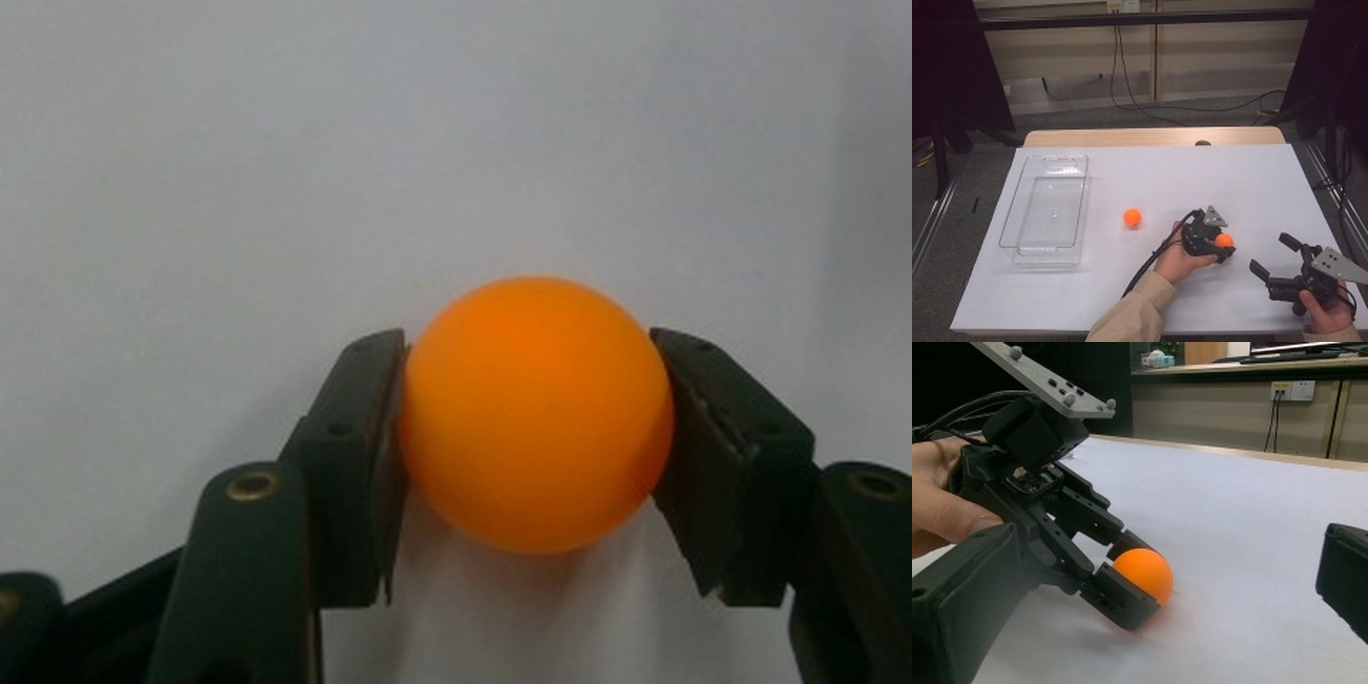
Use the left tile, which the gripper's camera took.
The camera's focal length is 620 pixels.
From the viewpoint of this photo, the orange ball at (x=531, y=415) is 7 cm away.
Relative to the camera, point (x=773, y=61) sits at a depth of 19 cm.
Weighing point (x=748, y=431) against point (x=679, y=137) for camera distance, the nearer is point (x=748, y=431).
